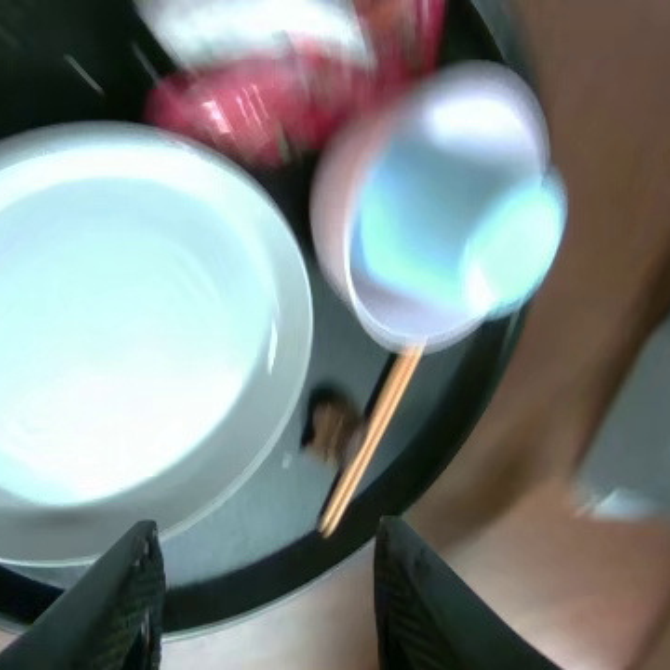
Question: how far left or right do the fingers have to go to be in line with the plate at (71, 337)
a) left 3.2 inches
b) right 3.2 inches
Answer: a)

Question: Would moving the gripper 13 inches in its pointing direction leave it still before the plate at (71, 337)?
a) Yes
b) No
Answer: b)

